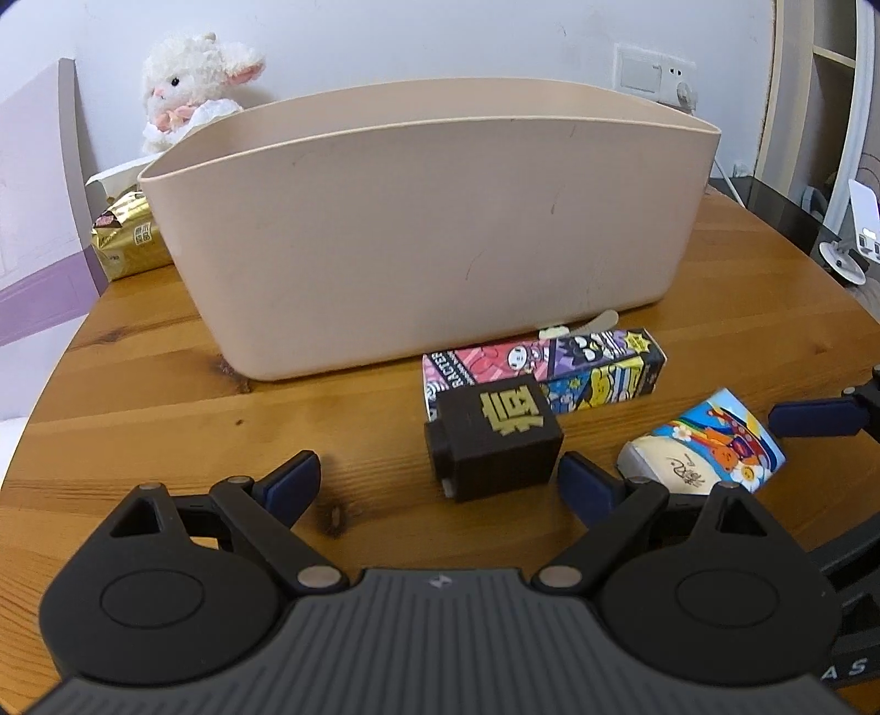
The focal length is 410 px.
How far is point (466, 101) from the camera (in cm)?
29.2
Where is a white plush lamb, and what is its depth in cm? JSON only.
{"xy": [187, 73], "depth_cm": 30.0}
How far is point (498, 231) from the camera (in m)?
0.160
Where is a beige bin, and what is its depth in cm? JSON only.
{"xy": [377, 221], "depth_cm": 14.3}
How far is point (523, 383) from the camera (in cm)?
15.5
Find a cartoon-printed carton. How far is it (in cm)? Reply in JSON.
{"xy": [612, 366], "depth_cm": 17.1}
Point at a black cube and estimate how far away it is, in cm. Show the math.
Location: (493, 438)
Opposite edges: (429, 451), (557, 422)
Size in the image = √((557 − 429)² + (451 − 422)²) = 131 px
Actual size ≈ 4.7 cm
Distance from the camera = focal length × actual size / size in the image = 410 × 4.7 / 131 = 14.7 cm
